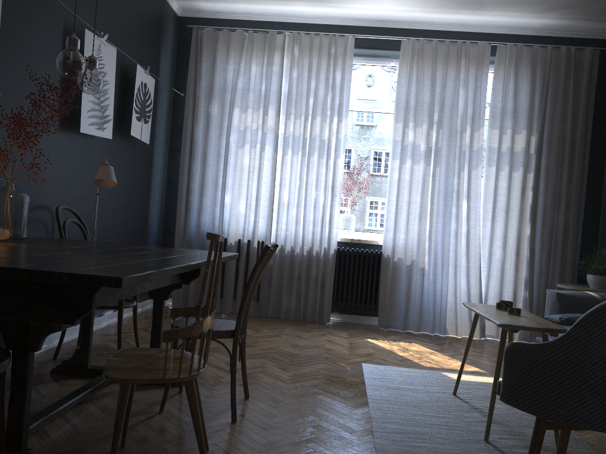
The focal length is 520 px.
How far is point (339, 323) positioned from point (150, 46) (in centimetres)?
310

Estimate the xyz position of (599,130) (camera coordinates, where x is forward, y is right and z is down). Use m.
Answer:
(5.04, 2.85, -1.01)

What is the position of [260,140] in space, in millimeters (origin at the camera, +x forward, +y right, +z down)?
(5150, -421, -927)

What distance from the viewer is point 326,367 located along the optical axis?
3.44 meters

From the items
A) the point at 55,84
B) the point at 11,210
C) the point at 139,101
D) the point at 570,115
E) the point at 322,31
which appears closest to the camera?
the point at 11,210

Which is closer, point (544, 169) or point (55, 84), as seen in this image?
point (55, 84)

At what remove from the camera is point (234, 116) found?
16.9ft

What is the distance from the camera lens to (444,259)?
16.1ft

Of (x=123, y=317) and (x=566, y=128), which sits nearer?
(x=123, y=317)

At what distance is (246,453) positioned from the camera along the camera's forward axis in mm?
2051

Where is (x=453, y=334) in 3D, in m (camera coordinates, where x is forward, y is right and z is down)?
(4.93, 1.41, 0.94)

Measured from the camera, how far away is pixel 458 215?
16.1 ft

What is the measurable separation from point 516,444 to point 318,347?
72.9 inches

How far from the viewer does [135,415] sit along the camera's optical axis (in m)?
2.34

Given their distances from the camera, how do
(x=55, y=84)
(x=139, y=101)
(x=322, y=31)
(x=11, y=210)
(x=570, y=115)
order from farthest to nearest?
1. (x=322, y=31)
2. (x=570, y=115)
3. (x=139, y=101)
4. (x=55, y=84)
5. (x=11, y=210)

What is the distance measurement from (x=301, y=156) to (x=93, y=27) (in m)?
2.14

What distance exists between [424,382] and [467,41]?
3326 mm

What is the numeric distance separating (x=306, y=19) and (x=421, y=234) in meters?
2.42

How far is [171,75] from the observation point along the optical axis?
208 inches

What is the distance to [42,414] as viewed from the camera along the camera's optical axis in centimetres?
212

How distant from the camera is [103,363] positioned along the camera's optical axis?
122 inches

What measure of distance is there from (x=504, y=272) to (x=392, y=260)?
1.04 meters
